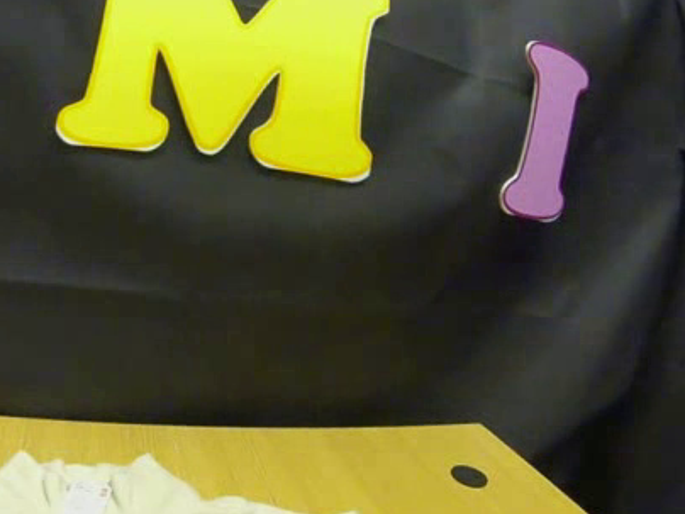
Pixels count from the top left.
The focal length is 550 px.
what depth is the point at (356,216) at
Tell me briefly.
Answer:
Somewhere near 641 millimeters.
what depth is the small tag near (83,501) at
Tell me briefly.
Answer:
Somewhere near 388 millimeters.
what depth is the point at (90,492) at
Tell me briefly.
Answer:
Somewhere near 404 millimeters.
